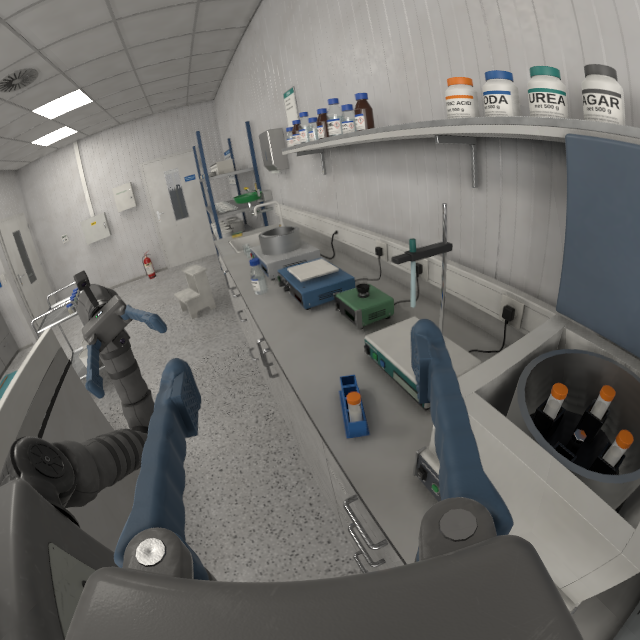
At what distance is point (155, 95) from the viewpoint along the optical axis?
323.9 centimetres

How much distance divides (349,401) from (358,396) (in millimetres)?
23

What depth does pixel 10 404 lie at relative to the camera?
2.158 feet

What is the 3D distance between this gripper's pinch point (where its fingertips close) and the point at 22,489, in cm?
33.5

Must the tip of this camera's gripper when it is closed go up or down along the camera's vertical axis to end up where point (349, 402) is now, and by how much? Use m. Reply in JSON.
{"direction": "down", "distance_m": 0.152}

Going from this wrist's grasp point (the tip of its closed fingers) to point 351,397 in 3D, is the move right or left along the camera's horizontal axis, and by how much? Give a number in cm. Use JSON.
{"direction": "right", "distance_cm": 7.9}

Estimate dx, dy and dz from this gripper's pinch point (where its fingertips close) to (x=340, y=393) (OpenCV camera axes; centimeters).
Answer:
(6.6, 17.4, 65.6)

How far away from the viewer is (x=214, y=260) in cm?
534.8

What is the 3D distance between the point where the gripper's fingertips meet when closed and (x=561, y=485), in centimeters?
35.5

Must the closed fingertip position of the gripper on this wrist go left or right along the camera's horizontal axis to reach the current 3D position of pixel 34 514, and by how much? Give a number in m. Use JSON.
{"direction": "left", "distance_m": 0.281}

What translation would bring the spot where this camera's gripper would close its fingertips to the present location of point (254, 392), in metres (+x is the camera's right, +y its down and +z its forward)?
(-0.469, 0.506, 2.044)

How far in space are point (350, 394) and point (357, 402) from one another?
0.03 meters

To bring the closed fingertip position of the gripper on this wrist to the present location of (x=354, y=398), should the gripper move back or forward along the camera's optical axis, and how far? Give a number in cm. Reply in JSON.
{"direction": "forward", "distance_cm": 48.0}

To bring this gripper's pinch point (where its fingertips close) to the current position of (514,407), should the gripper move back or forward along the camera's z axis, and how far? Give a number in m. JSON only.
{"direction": "forward", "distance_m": 0.233}

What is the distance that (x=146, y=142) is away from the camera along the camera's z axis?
14.157ft

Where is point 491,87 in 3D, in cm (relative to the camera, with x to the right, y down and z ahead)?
(36.4, -49.3, 46.4)

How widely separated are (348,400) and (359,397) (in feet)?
0.08

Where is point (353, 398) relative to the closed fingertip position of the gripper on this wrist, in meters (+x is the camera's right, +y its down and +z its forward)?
(0.083, 0.143, 0.480)

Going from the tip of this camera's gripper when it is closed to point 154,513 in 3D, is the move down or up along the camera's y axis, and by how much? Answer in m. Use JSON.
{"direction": "down", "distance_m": 0.033}

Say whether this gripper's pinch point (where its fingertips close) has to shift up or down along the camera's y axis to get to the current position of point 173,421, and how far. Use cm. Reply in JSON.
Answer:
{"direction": "down", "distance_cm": 2.0}
